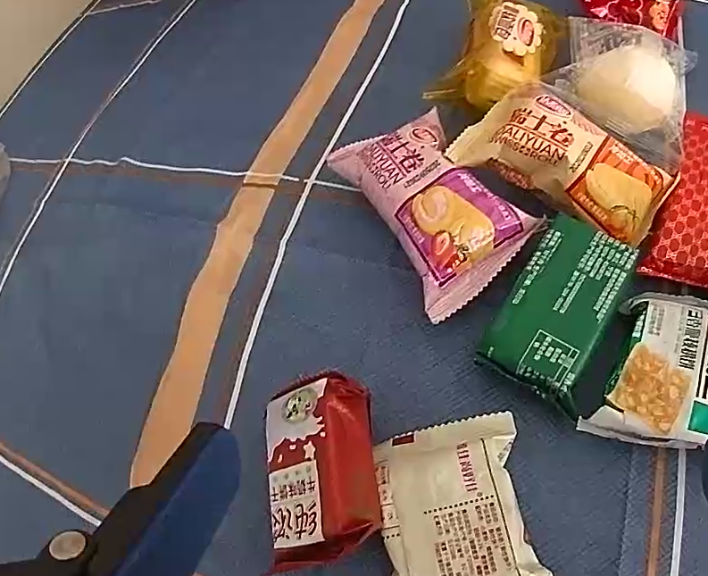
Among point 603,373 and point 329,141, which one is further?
point 329,141

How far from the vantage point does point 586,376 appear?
200mm

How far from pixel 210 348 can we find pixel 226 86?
209 millimetres

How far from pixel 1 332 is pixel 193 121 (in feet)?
0.663

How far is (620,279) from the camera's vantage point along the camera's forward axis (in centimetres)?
20.0

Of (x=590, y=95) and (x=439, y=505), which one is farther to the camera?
(x=590, y=95)

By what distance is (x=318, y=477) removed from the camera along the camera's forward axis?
19.2 cm

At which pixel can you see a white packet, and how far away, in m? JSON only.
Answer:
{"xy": [464, 530], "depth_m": 0.184}

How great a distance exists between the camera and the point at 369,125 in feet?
1.054

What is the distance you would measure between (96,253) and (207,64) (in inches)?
6.95

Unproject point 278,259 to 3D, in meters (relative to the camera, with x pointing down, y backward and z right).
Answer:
(-0.015, -0.287, -0.040)

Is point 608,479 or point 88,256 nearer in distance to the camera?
point 608,479

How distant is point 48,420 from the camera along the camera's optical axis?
27.9 centimetres

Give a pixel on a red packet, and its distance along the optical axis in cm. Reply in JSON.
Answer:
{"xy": [318, 467], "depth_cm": 19.3}

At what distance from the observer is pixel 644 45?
0.244 metres

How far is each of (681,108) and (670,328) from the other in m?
0.131

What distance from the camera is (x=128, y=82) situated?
1.412 feet

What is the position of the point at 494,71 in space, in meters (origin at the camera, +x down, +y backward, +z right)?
(-0.115, -0.268, 0.071)

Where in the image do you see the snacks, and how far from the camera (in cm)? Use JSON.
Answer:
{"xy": [584, 212], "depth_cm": 22.4}

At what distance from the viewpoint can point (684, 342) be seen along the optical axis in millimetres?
186
